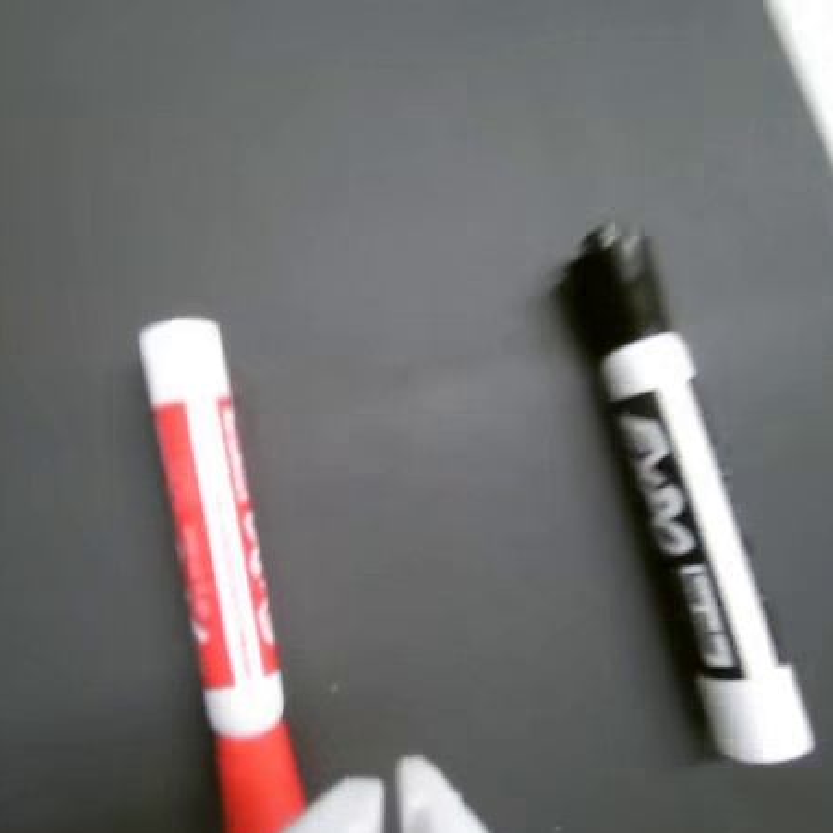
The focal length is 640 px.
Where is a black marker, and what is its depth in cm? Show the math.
Pixel: (748, 691)
Endpoints: (602, 228), (771, 762)
Span in the image = sqrt((771 - 602)^2 + (762 - 228)^2) = 560 px
Real span ≈ 11.2 cm
Depth = focal length * real span / span in the image = 640 * 11.2 / 560 = 12.8 cm
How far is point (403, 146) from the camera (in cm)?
15.7
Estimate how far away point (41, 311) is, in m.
0.162
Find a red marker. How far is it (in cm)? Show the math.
Pixel: (183, 355)
Endpoints: (187, 591), (263, 577)
Span in the image = sqrt((263 - 187)^2 + (591 - 577)^2) = 77 px
Real span ≈ 1.6 cm
Depth = focal length * real span / span in the image = 640 * 1.6 / 77 = 13.3 cm
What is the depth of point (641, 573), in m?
0.142
